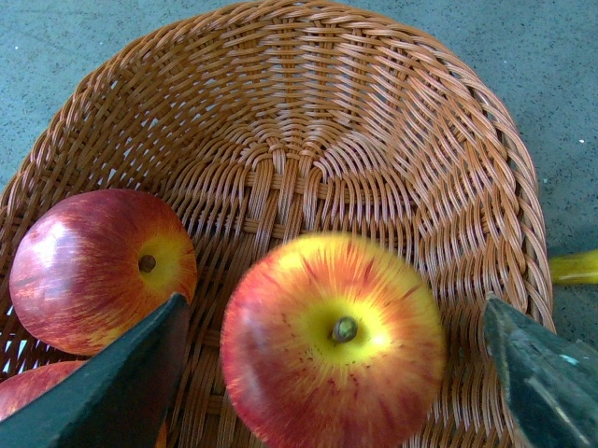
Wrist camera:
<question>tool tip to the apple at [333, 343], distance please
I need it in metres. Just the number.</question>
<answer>0.013</answer>
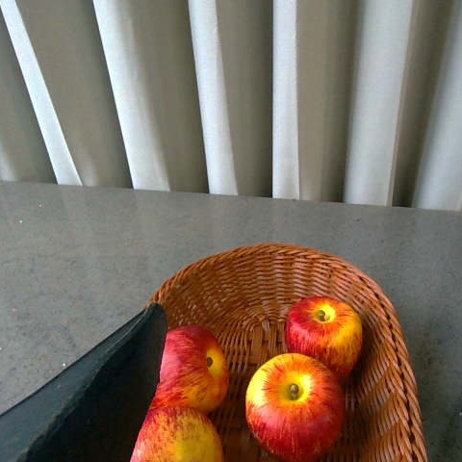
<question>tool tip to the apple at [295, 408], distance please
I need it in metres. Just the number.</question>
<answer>0.186</answer>
